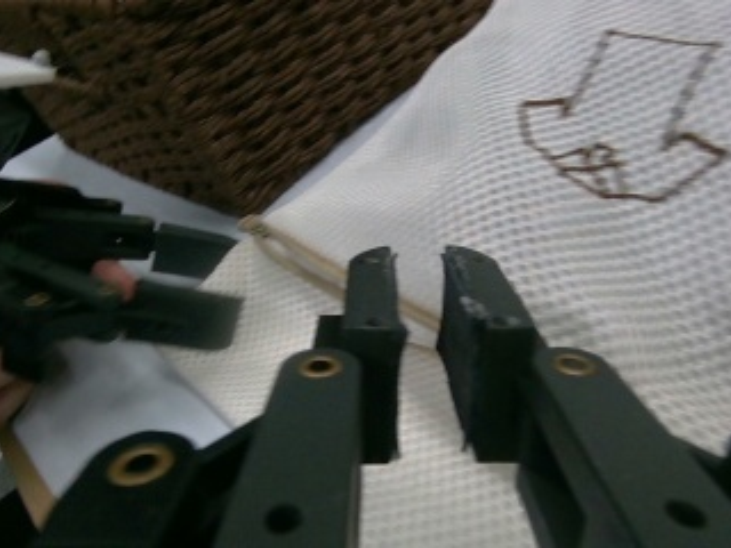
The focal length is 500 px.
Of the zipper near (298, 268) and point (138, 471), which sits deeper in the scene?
The zipper near (298, 268).

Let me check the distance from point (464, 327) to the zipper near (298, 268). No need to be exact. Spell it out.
Fourteen centimetres.

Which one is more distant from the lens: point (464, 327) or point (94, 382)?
Point (94, 382).

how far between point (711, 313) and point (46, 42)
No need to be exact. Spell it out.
Thirty-three centimetres.

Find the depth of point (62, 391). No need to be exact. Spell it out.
Twenty-four centimetres.

